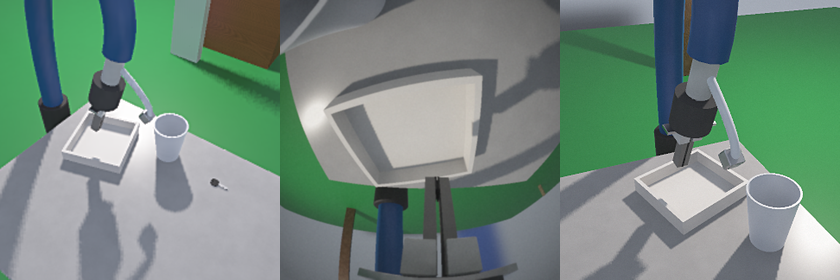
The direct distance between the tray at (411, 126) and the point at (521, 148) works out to 22.7 cm.
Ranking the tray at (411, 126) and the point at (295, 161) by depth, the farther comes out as the point at (295, 161).
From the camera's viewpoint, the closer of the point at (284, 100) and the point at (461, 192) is the point at (284, 100).
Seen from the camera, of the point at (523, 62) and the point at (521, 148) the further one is the point at (521, 148).
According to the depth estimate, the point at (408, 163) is 22.8 cm from the camera.
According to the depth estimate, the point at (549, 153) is 25.7 cm from the camera.
